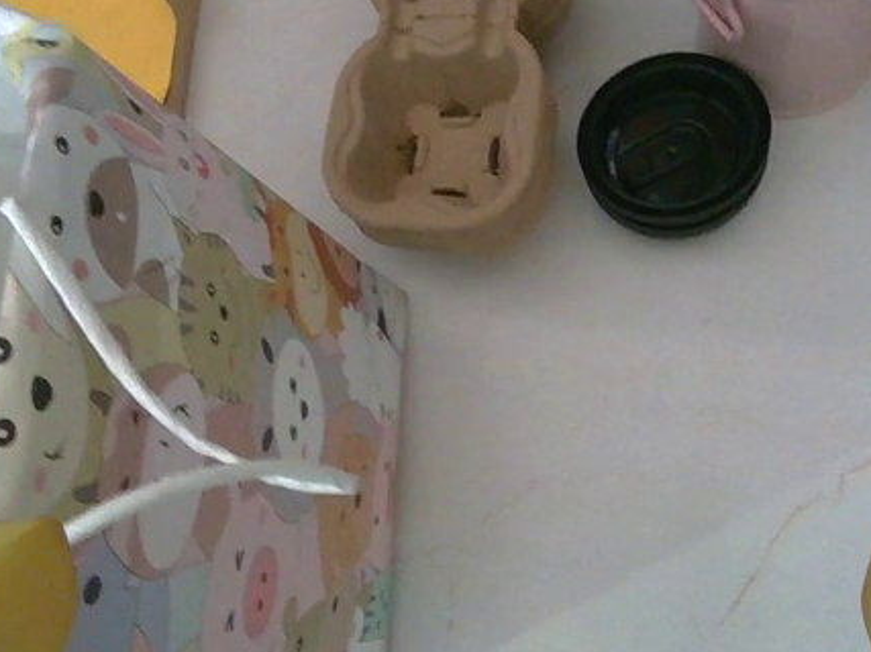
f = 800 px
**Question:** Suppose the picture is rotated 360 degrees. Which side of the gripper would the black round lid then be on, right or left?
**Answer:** right

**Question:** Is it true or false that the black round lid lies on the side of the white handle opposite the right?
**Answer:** false

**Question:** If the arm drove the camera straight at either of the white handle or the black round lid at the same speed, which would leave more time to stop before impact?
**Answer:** the black round lid

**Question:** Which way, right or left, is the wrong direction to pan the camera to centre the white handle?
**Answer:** right

